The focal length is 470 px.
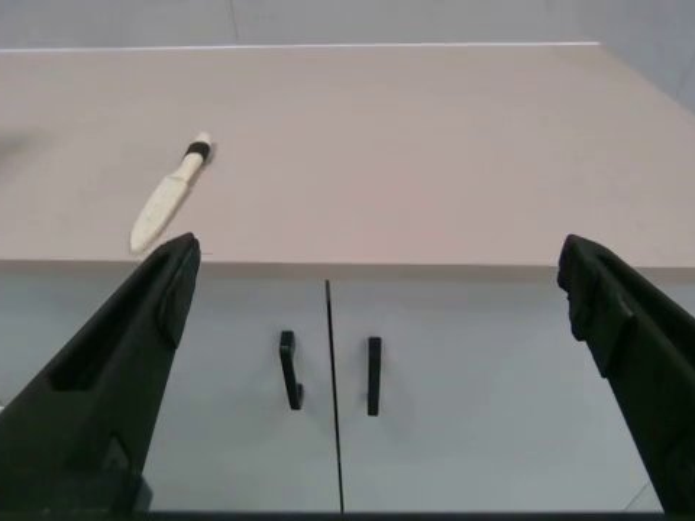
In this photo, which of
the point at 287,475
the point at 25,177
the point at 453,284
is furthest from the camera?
the point at 287,475

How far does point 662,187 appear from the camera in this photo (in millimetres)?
430

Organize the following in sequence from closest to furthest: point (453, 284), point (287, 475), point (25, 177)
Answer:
point (453, 284), point (25, 177), point (287, 475)

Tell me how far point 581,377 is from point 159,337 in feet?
1.40

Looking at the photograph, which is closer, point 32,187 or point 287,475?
point 32,187

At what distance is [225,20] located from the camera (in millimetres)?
715

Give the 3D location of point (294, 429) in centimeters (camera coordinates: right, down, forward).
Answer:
(-5.8, 18.8, 52.9)

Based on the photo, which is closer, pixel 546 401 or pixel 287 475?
pixel 546 401

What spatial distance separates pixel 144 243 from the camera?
372 millimetres

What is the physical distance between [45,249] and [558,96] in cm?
57.3

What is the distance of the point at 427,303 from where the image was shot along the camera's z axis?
1.237ft

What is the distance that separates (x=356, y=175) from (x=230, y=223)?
0.13m

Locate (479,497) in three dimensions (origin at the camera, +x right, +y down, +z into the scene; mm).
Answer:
(171, 306, 611)

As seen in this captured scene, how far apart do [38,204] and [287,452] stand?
0.37 m

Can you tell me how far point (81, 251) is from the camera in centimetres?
37.2

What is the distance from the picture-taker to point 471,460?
1.802ft

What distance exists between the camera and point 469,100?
577 millimetres

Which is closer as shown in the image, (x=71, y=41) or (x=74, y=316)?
(x=74, y=316)

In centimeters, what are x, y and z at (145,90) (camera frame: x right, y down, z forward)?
(-26.3, -22.2, 61.8)

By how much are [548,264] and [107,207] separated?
1.214 ft

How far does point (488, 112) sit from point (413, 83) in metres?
0.12

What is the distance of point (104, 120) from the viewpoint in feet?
1.82

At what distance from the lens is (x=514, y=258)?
1.171ft
